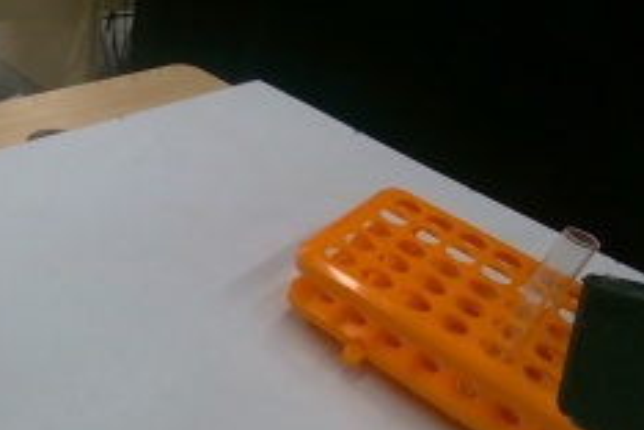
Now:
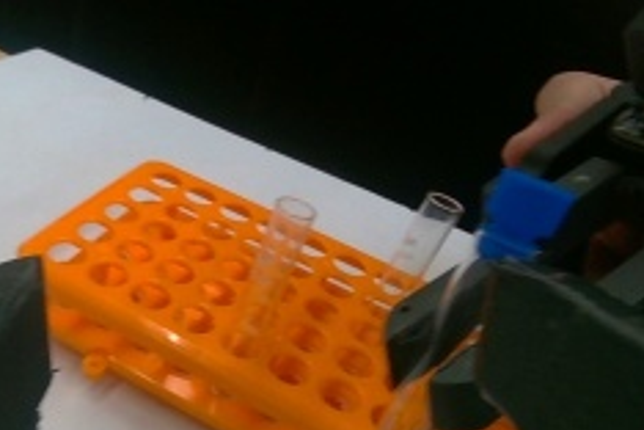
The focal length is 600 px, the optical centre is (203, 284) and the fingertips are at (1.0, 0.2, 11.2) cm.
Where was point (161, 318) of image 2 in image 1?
[425, 319]
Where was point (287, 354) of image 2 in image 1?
[537, 365]
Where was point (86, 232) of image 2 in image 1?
[351, 241]
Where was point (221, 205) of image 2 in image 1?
[458, 233]
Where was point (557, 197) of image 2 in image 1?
out of view
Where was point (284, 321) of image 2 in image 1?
[532, 338]
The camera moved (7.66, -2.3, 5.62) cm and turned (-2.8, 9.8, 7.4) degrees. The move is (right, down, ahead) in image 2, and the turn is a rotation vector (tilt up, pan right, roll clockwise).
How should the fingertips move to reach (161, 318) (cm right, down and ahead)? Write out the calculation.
Same point in image 1: (425, 319)
Lens distortion: small
Without the rotation = (425, 319) rotated by (2.8, -9.8, -7.4) degrees = (315, 268)
Disparity in x = 315 - 161 = 154 px
Pixels from centre = 315 - 203 = 112 px
Depth = (focal length · move right - pixels from centre · move ahead) / disparity = (600 · 7.66 - 112 · 5.62) / 154 = (4596 - 629.44) / 154 = 3966.56 / 154 = 25.8 cm
Right of the camera = (x - centre x) · depth / focal length = (161 - 203) · 25.8 / 600 = -1.8 cm
Down from the camera = (y - centre y) · depth / focal length = (318 - 284) · 25.8 / 600 = 1.5 cm
From the fingertips = (right, down, depth) - fingertips = (-1.8, 1.5, 25.8) - (1.0, 0.2, 11.2) = (-2.8, 1.3, 14.6) cm
Between the fingers? no
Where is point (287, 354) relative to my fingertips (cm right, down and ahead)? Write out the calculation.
Same point in image 1: (537, 365)
Lens distortion: small
Without the rotation = (537, 365) rotated by (2.8, -9.8, -7.4) degrees = (417, 297)
Disparity in x = 417 - 287 = 130 px
Pixels from centre = 417 - 203 = 214 px
Depth = (focal length · move right - pixels from centre · move ahead) / disparity = (600 · 7.66 - 214 · 5.62) / 130 = (4596 - 1202.68) / 130 = 3393.32 / 130 = 26.1 cm
Right of the camera = (x - centre x) · depth / focal length = (287 - 203) · 26.1 / 600 = 3.7 cm
Down from the camera = (y - centre y) · depth / focal length = (354 - 284) · 26.1 / 600 = 3.0 cm
From the fingertips = (right, down, depth) - fingertips = (3.7, 3.0, 26.1) - (1.0, 0.2, 11.2) = (2.7, 2.8, 14.9) cm
Between the fingers? no
